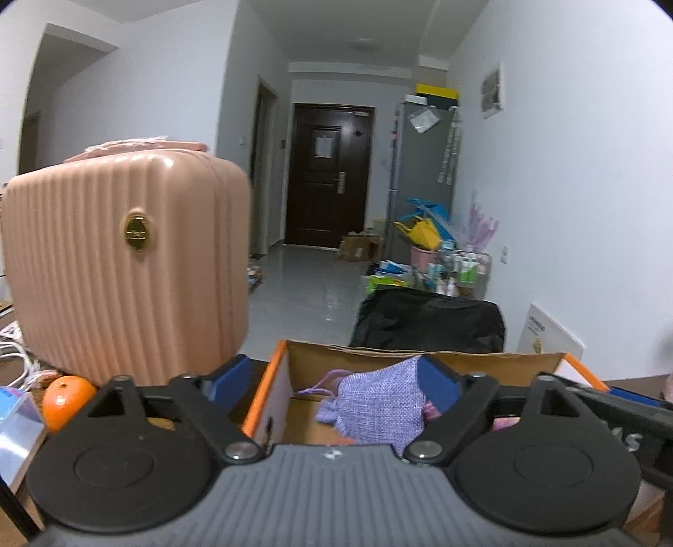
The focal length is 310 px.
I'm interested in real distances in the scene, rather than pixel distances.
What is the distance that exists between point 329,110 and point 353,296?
280.6 cm

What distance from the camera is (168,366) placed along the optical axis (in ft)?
0.733

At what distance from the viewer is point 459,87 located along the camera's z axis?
2297 millimetres

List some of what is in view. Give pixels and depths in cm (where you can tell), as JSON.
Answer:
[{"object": "black bag", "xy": [429, 324], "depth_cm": 97.1}, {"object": "open cardboard box", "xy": [358, 358], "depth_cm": 29.3}, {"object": "lilac woven pouch", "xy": [379, 408], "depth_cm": 22.5}, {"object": "orange", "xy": [65, 398]}, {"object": "pink ribbed suitcase", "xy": [126, 261], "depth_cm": 19.9}]

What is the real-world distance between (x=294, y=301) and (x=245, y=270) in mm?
2280

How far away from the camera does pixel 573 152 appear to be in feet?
2.786

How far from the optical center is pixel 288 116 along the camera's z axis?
156.66 inches

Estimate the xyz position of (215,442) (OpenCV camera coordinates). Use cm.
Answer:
(-2.7, 3.7, 6.1)

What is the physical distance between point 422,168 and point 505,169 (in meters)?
1.096

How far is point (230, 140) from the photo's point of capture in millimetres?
2422

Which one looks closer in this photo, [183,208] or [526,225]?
[183,208]

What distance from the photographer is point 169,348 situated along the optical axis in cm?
21.8

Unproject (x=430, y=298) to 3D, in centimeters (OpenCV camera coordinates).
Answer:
(32.0, 5.8, 101.6)

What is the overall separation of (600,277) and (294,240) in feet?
13.633

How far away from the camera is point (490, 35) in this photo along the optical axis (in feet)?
4.818

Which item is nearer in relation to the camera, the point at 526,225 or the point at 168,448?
the point at 168,448

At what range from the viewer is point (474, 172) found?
2.008 m

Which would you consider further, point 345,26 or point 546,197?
point 345,26
